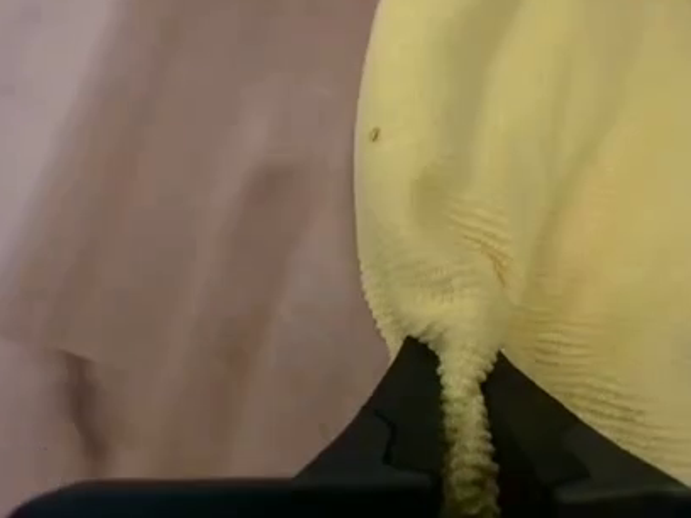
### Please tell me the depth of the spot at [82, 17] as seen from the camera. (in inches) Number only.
5

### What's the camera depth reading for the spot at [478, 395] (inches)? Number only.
3

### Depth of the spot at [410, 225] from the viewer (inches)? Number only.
4

